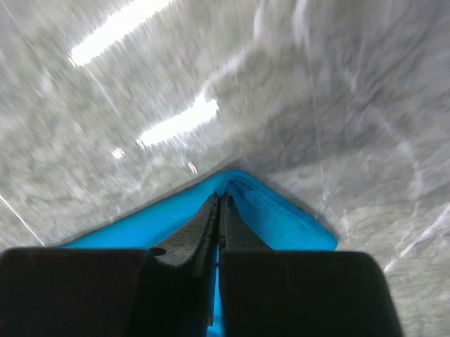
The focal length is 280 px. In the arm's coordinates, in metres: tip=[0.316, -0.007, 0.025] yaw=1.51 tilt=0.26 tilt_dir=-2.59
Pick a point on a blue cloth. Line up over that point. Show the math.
Blue cloth: pixel (285, 227)
Where the gripper would land: (224, 185)
Gap right in the picture: about 0.038 m
Gap up in the picture: about -0.029 m
Picture right, in the arm's axes = (cos(yaw), sin(yaw)) = (cos(1.51), sin(1.51)) = (0.061, 0.998)
Picture up, in the arm's axes = (-sin(yaw), cos(yaw)) = (-0.998, 0.061)
Move = gap right * picture right + gap up * picture up = 0.038 * (0.061, 0.998) + (-0.029) * (-0.998, 0.061) = (0.031, 0.036) m
Target = tip + move = (0.316, -0.007) + (0.031, 0.036) = (0.347, 0.029) m
Length of the move = sqrt(0.031^2 + 0.036^2) = 0.048 m
Lined up before the move (within 0.02 m)? 0.048 >= 0.02, so no
